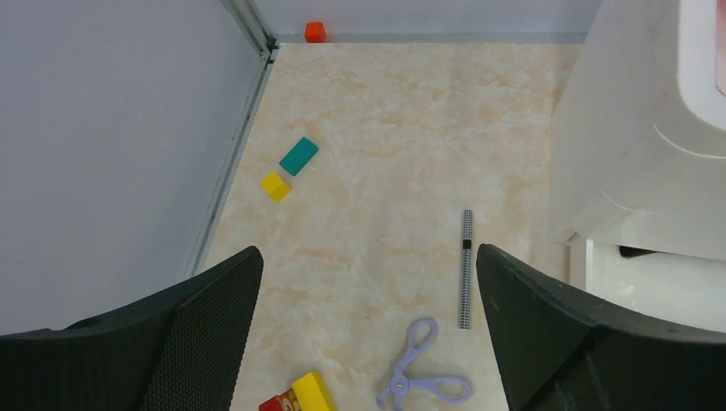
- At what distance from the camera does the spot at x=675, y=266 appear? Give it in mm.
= 355
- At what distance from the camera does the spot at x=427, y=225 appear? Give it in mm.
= 432
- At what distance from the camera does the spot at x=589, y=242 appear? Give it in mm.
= 318
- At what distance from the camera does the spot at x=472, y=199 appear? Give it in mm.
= 432
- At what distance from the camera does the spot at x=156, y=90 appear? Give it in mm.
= 444
